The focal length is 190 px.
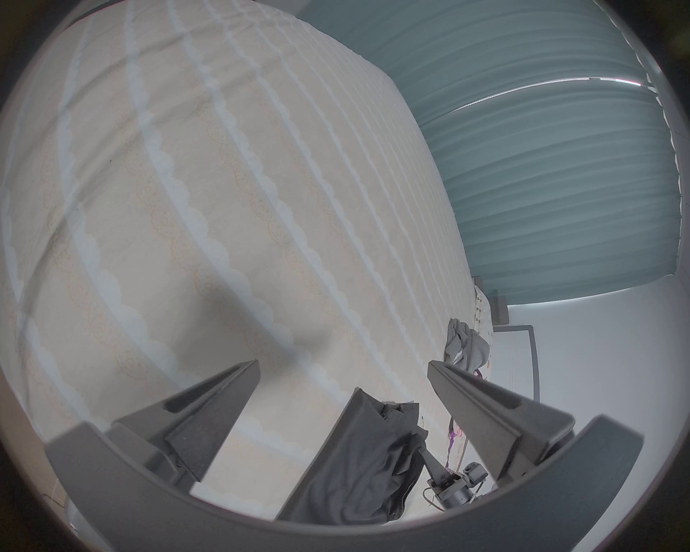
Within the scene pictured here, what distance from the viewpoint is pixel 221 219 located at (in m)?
0.128

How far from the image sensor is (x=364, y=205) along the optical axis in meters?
0.274

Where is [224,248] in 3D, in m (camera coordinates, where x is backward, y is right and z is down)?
(-0.128, -0.093, -0.022)

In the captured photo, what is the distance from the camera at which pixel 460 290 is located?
0.762 metres

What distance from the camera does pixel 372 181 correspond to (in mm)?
304

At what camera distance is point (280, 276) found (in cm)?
16.2

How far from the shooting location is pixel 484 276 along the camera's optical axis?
1453mm

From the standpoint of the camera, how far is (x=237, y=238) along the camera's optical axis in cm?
13.7

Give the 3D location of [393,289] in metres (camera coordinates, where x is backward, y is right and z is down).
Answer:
(-0.301, 0.081, 0.021)

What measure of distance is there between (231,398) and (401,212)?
1.321 feet

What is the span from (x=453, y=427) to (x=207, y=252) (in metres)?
0.855

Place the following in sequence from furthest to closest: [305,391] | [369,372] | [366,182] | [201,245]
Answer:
1. [366,182]
2. [369,372]
3. [305,391]
4. [201,245]

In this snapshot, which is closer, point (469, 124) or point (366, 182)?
point (366, 182)

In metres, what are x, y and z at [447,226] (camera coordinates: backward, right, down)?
(-0.761, 0.464, -0.227)

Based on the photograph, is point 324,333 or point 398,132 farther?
point 398,132

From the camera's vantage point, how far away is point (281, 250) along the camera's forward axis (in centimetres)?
16.6

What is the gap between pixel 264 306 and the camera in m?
0.147

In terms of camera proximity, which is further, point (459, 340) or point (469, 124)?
point (469, 124)

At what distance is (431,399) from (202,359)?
0.491 meters

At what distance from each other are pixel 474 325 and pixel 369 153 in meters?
1.158

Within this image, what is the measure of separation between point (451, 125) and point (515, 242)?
97.9 cm

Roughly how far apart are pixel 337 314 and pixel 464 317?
830 mm

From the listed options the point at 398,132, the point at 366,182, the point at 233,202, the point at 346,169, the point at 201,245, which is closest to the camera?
the point at 201,245
